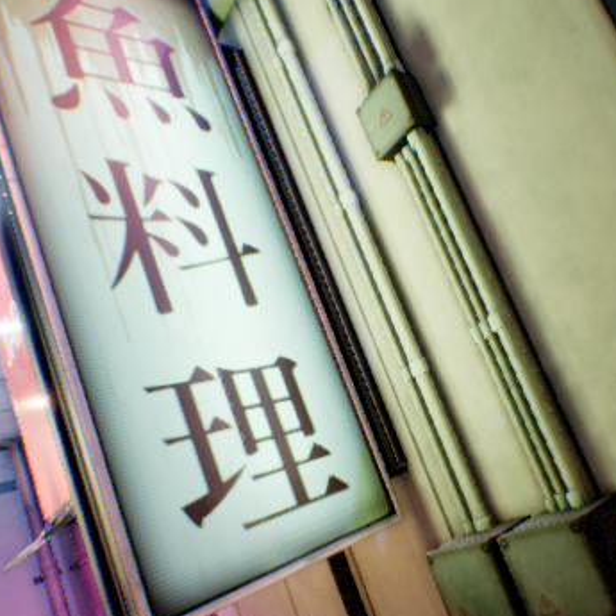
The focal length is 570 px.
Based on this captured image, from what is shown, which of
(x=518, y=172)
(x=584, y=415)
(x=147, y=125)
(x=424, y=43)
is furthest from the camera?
(x=147, y=125)

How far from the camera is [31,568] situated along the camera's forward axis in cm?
863

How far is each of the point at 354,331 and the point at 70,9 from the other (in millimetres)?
2192

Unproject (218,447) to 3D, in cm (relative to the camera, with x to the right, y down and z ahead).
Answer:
(-37, 62, 251)

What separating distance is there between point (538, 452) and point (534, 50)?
174 cm

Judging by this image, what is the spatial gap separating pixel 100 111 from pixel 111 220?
63 centimetres

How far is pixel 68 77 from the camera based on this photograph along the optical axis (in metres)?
3.06

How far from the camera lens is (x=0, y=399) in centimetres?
916

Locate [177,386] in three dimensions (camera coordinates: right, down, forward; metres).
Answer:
(-0.55, 0.35, 2.55)

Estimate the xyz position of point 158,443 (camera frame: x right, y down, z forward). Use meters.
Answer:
(-0.60, 0.57, 2.38)

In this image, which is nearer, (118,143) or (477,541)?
(477,541)

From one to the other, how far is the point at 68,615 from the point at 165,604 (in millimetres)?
7535

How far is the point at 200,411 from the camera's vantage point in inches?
100

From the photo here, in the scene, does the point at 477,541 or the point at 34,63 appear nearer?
the point at 477,541

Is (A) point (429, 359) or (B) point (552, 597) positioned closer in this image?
(B) point (552, 597)

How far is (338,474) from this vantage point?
9.06ft

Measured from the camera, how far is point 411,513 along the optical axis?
10.4 feet

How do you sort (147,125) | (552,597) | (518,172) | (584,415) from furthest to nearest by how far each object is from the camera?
(147,125) → (518,172) → (584,415) → (552,597)

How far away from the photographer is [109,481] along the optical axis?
2.20 metres

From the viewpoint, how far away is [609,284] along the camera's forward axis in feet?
7.26

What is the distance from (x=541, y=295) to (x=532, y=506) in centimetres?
101

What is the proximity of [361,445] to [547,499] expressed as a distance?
97cm

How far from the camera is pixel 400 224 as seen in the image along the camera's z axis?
3.09m
